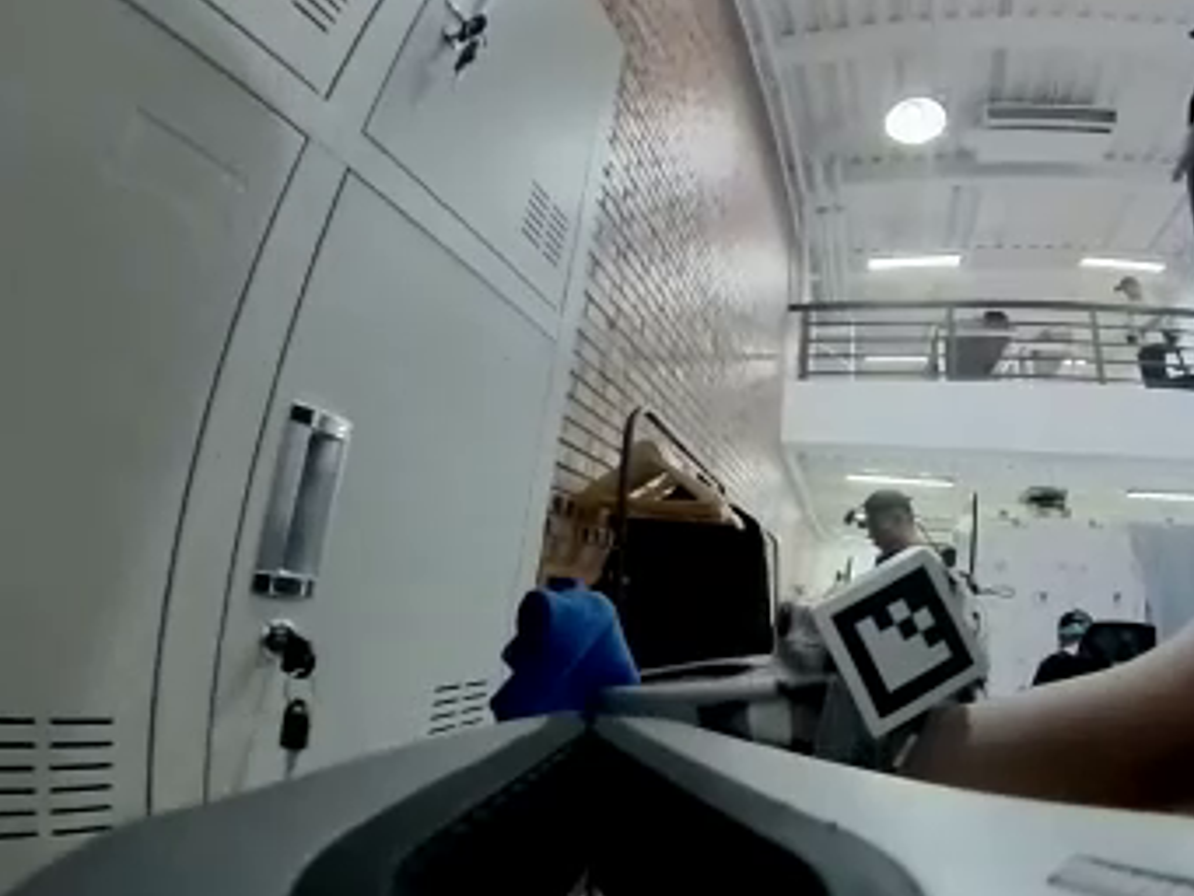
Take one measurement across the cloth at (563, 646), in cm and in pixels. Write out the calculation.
Physical span ≈ 6.6 cm
Opposite edges: (502, 653), (624, 640)
Span in the image = √((624 - 502)² + (653 - 640)²) = 123 px
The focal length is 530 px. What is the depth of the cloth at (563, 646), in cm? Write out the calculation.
Depth = focal length × physical span / span in the image = 530 × 6.6 / 123 = 28.4 cm
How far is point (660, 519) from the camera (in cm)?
150.7
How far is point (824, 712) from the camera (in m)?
0.218
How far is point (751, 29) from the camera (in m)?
3.442
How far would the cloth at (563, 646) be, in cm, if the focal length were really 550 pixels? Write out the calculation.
Depth = focal length × physical span / span in the image = 550 × 6.6 / 123 = 29.5 cm
